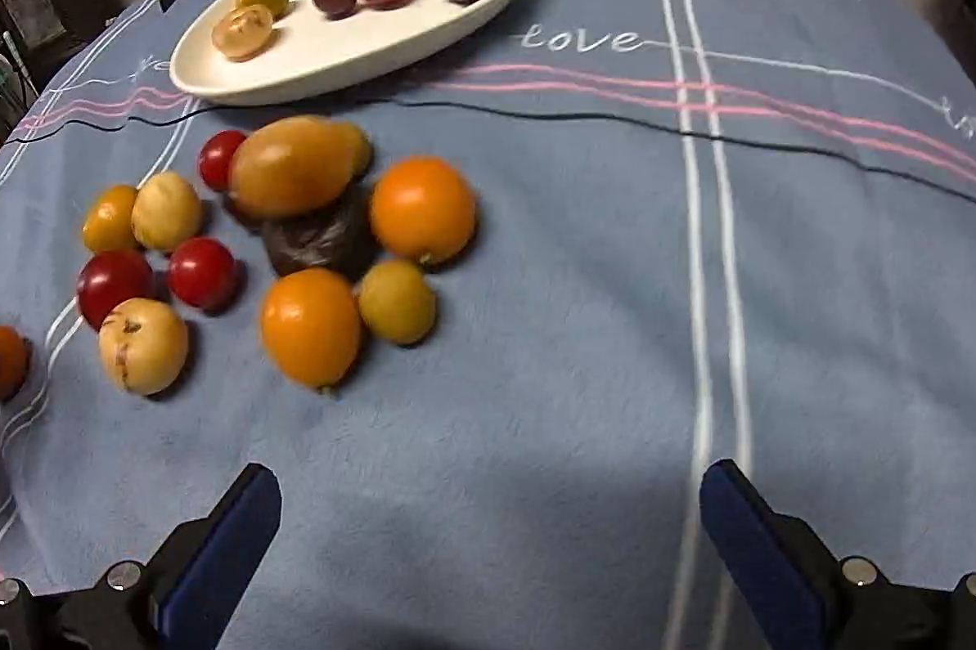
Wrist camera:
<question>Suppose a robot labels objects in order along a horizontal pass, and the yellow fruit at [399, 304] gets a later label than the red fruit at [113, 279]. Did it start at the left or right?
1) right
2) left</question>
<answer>2)</answer>
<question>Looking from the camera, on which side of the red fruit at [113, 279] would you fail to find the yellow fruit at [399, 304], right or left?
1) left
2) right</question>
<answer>1)</answer>
